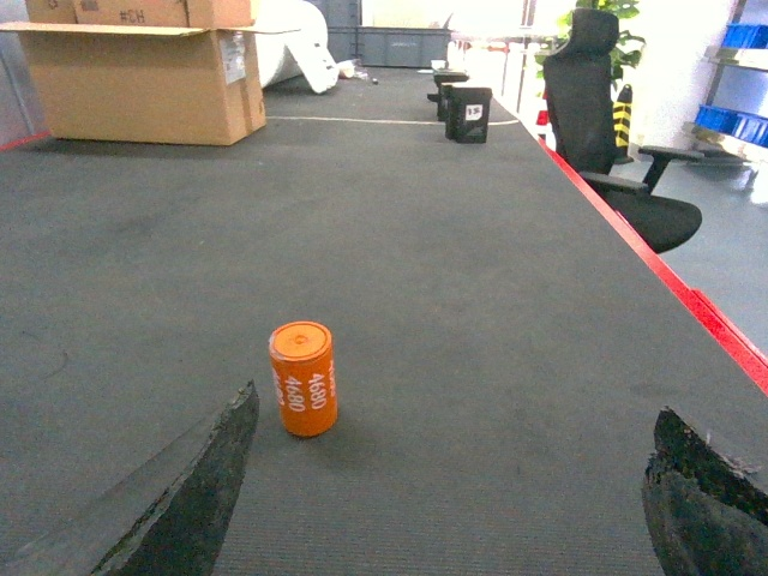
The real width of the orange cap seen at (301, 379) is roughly 4.4 cm.
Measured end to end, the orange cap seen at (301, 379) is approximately 9.0 cm.
